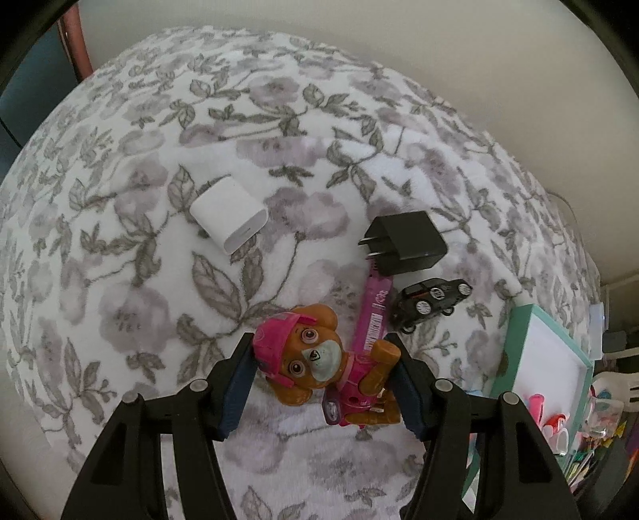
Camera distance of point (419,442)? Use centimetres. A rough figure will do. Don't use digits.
sixteen centimetres
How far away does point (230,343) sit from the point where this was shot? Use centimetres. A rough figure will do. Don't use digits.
fifteen centimetres
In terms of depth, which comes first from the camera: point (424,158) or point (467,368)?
point (467,368)
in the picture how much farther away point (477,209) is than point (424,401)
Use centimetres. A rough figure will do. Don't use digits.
fifteen centimetres
